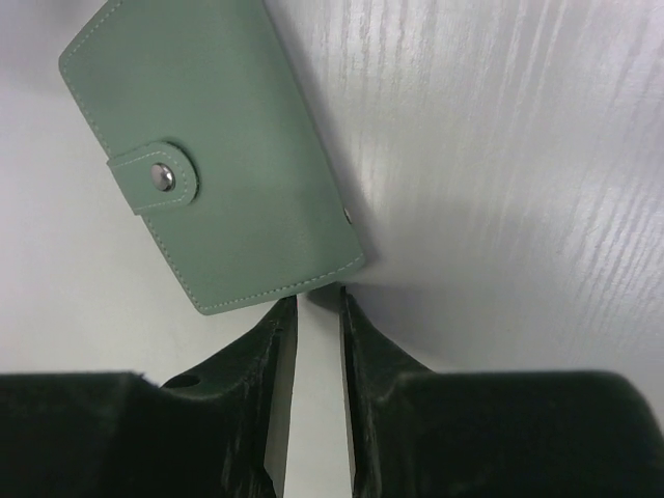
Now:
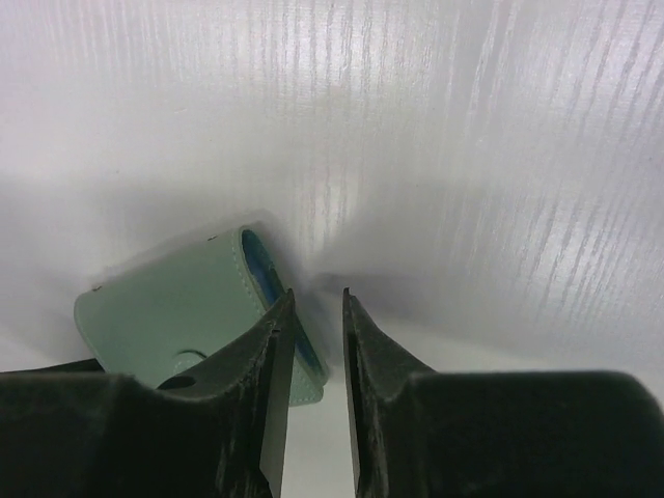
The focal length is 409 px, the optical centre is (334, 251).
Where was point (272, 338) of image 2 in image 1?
on the gripper
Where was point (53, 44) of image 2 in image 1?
out of view
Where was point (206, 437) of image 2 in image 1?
on the gripper
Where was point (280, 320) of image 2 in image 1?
on the gripper
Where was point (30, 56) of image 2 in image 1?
out of view
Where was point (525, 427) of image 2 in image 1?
on the gripper
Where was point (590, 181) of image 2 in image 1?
out of view
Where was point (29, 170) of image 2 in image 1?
out of view
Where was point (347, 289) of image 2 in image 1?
moved
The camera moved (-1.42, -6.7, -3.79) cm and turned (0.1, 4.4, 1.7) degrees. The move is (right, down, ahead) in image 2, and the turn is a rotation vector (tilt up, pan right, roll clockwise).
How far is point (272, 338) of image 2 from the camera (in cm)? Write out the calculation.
In image 1: it moves with the camera, so can't triangulate
Depth ≈ 10.4 cm
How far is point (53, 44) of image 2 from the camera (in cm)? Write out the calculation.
In image 1: out of view, so can't triangulate
Depth ≈ 15.8 cm
